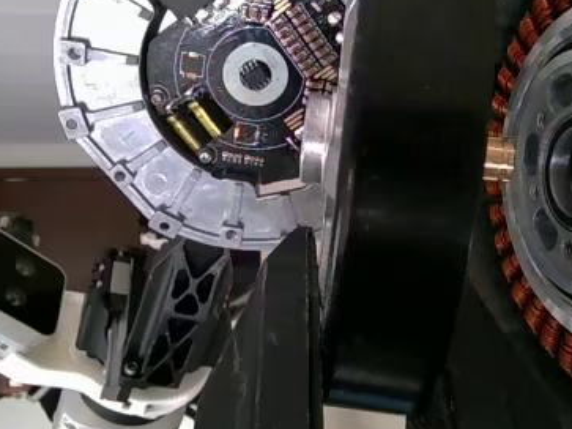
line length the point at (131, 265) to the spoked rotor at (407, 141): 0.20 meters
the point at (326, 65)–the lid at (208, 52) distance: 0.03 meters
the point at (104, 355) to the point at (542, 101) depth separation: 0.12 meters
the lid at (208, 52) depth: 0.13 meters
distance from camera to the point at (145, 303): 0.21 meters
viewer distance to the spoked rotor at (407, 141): 0.06 meters
